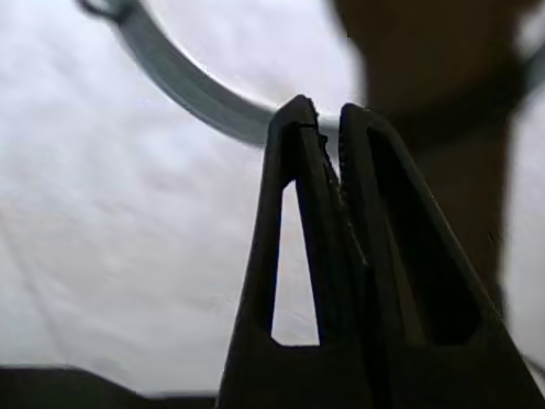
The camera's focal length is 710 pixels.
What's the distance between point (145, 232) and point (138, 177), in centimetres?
4.4 centimetres
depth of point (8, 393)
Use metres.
0.547 metres
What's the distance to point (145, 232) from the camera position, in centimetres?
44.9 centimetres
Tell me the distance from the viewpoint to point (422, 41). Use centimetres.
36.1 centimetres
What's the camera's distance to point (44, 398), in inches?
21.9 inches
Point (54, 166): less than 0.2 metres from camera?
nope
